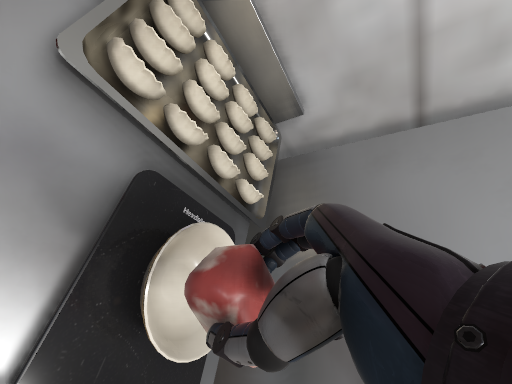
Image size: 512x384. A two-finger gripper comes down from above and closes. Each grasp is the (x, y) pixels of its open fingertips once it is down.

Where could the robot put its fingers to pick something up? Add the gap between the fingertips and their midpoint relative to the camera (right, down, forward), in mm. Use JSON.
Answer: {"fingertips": [[212, 64], [230, 58]], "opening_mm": 61, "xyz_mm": [-53, -207, 358]}

